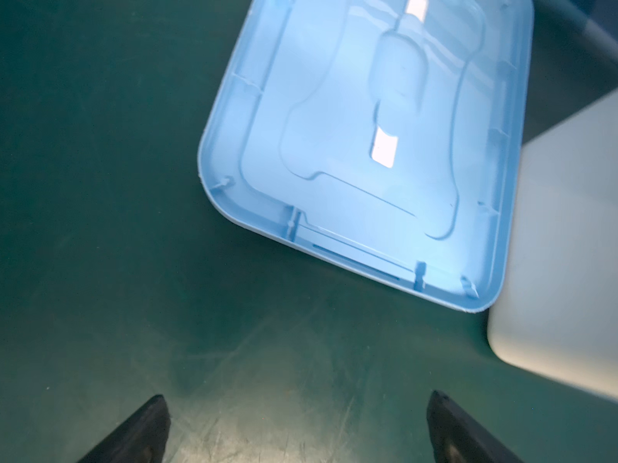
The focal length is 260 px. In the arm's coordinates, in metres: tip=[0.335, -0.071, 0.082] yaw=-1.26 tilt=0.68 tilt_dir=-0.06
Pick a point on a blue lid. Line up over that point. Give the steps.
Blue lid: at (359, 151)
Spot straight below the gripper: (262, 351)
Gap right in the picture ≈ 0.068 m
Gap up in the picture ≈ 0.129 m
Picture right, in the arm's axes = (cos(yaw), sin(yaw)) = (cos(-1.26), sin(-1.26)) = (0.306, -0.952)
Picture up, in the arm's axes = (-sin(yaw), cos(yaw)) = (0.952, 0.306)
Move = gap right · picture right + gap up · picture up = 0.068 · (0.306, -0.952) + 0.129 · (0.952, 0.306) = (0.144, -0.025) m
Goal = tip + move = (0.335, -0.071) + (0.144, -0.025) = (0.479, -0.096) m
Distance to move = √(0.144² + (-0.025)²) = 0.146 m
Already lined up (within 0.02 m)? 0.146 ≥ 0.02, so no
